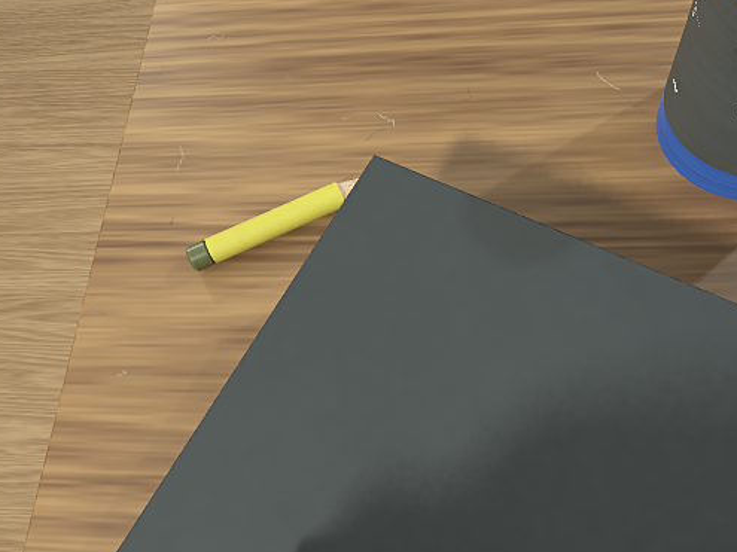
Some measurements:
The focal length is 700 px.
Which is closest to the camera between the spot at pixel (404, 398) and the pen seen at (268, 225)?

The spot at pixel (404, 398), it seems.

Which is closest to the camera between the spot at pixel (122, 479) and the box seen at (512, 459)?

The box seen at (512, 459), it seems.

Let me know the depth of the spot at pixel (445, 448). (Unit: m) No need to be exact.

The spot at pixel (445, 448) sits about 0.18m away.

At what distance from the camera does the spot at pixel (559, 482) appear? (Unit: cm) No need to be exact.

Somewhere near 17cm.

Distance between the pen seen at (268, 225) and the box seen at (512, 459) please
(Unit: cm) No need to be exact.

Around 14cm, point to point.

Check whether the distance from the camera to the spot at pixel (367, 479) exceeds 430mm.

No

